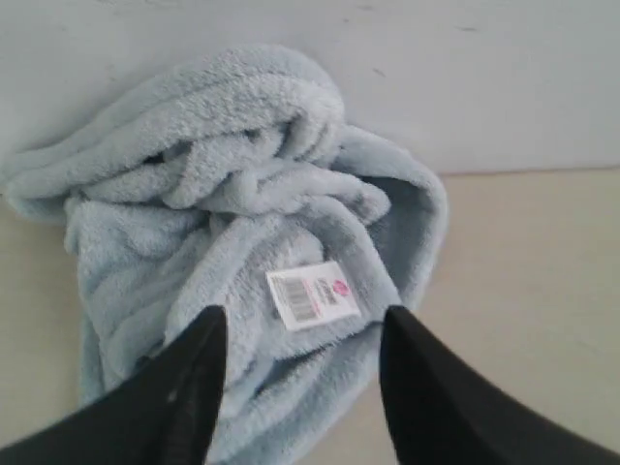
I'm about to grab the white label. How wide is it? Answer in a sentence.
The width of the white label is 3.7 centimetres.
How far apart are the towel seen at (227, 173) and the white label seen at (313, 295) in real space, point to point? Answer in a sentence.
Measured point to point, the towel seen at (227, 173) and the white label seen at (313, 295) are 7.2 centimetres apart.
